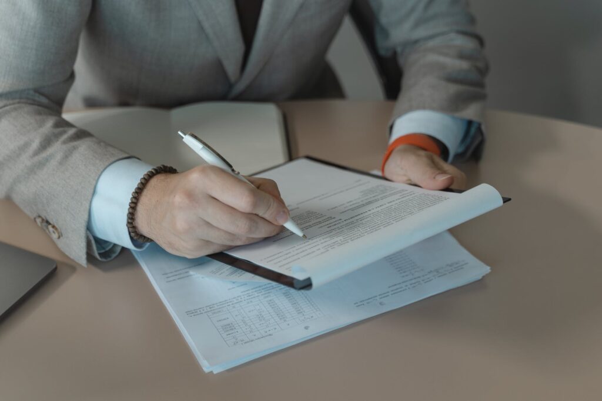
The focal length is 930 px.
**the white pen at 224,166 vs the notebook at 198,120, which is further away**
the notebook

**From the camera's point of view, is the clipboard at 281,276 or the shirt cuff at 116,203 farther away?**
the shirt cuff

